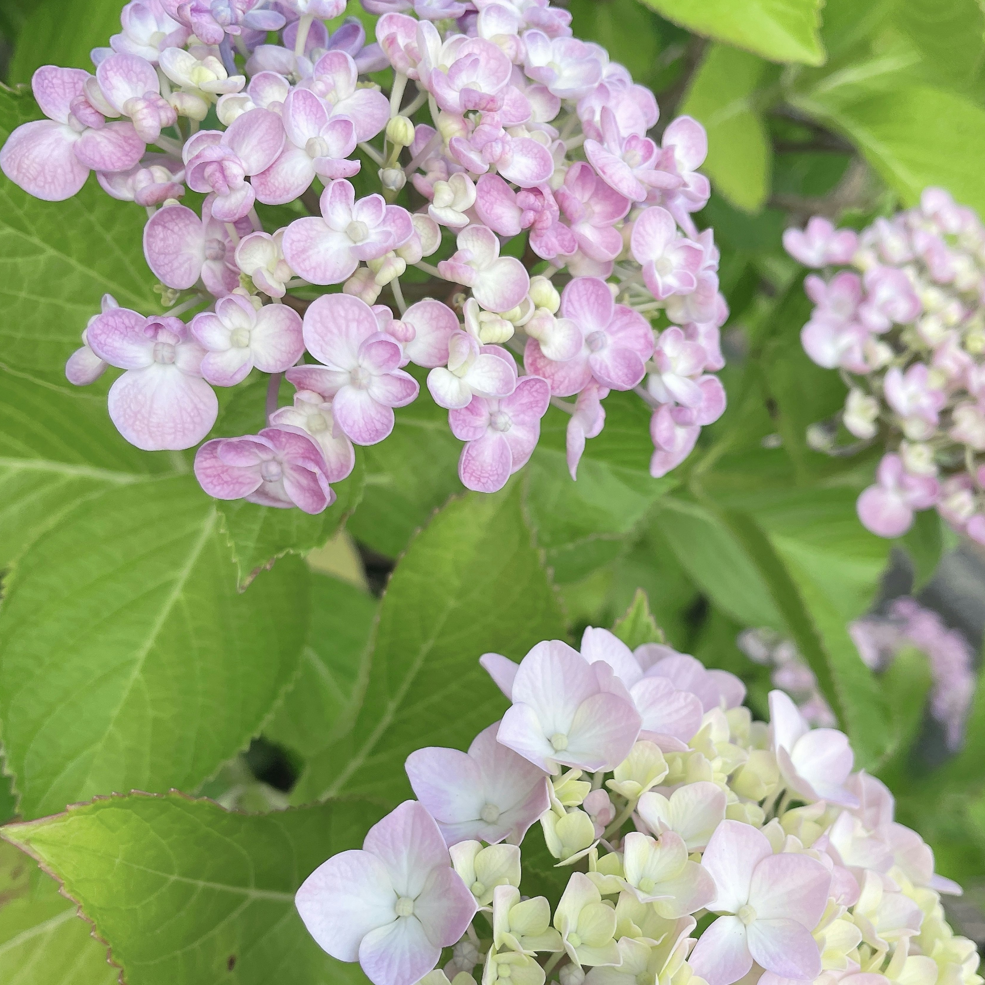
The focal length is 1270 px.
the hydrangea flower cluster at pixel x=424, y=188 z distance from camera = 23.7 centimeters
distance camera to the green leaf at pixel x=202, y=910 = 26.0 centimeters
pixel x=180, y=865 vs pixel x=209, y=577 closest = pixel x=180, y=865
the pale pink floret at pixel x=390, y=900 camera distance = 22.7 centimeters
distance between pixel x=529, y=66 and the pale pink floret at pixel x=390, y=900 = 16.3 centimeters
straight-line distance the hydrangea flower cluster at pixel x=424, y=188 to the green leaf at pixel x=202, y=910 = 15.0 centimeters
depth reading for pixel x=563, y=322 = 24.5 centimeters
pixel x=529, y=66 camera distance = 25.0 centimeters
